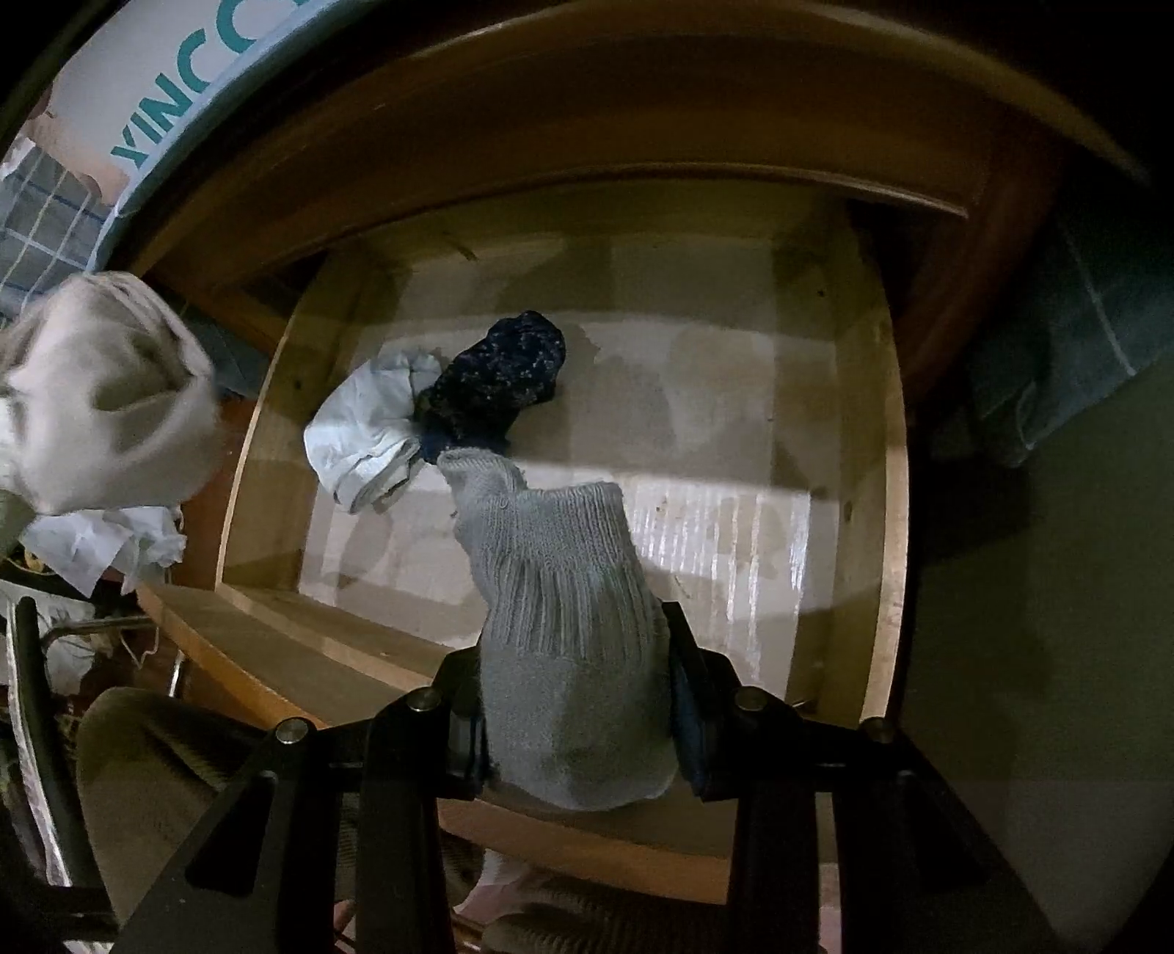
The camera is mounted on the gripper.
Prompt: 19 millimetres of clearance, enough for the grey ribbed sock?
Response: No.

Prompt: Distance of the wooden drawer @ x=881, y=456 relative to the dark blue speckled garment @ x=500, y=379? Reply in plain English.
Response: Somewhere around 192 millimetres.

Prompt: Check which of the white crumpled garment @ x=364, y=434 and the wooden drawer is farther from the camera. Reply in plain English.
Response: The farther one is the white crumpled garment.

